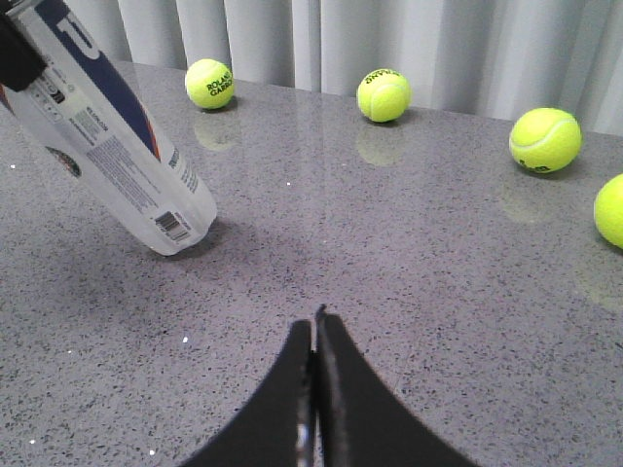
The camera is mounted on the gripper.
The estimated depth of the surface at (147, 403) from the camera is 30.1 centimeters.
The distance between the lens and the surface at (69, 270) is 40.9 centimeters.
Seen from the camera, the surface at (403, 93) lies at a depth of 60.9 centimeters.
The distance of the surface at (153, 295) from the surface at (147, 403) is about 9.9 centimeters.
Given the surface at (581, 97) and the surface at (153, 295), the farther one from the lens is the surface at (581, 97).
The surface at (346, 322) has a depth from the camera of 35.0 centimeters.
